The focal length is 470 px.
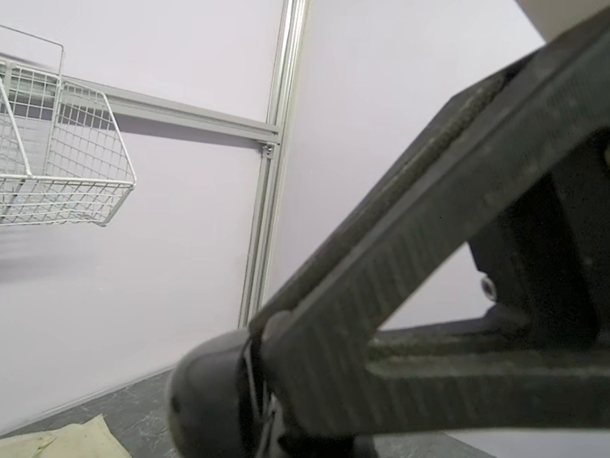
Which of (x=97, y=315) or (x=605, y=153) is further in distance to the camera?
(x=97, y=315)

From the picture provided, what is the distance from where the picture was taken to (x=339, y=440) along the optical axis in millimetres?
78

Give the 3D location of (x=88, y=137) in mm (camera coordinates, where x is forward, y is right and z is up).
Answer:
(595, -274, 108)

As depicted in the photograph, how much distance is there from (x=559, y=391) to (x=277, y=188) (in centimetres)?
87.5

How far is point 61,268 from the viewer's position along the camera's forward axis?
2.025 ft

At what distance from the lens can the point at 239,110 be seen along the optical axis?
832 millimetres

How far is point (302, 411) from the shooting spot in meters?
0.073

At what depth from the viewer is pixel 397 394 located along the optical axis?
0.238 ft

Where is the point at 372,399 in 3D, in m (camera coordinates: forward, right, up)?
(0.073, 0.011, -0.025)

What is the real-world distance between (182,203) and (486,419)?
0.740 metres

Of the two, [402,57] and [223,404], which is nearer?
[223,404]

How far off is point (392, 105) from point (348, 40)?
0.485 feet

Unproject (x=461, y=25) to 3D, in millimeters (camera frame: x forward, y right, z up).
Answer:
(745, 251, 306)

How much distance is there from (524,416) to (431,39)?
31.07 inches

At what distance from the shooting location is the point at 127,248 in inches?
27.49

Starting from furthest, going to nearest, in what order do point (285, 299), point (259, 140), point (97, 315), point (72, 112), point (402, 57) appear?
point (259, 140), point (402, 57), point (97, 315), point (72, 112), point (285, 299)

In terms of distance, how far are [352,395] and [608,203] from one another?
5.0cm

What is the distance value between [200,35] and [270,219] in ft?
1.165

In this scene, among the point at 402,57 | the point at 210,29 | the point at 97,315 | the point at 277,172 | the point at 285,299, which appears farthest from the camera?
the point at 277,172

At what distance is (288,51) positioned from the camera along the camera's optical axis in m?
0.892

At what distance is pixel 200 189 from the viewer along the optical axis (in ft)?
2.627

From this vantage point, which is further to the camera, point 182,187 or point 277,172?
point 277,172

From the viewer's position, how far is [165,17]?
25.79 inches
